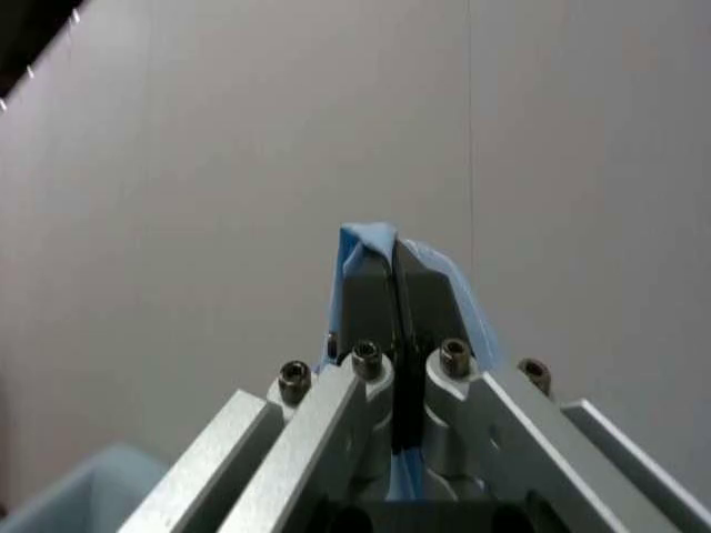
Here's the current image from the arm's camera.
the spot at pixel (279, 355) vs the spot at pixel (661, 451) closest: the spot at pixel (661, 451)
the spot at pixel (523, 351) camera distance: 21 in
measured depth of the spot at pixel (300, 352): 31 in
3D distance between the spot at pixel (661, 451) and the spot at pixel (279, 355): 27 in
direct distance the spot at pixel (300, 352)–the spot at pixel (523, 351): 18 in
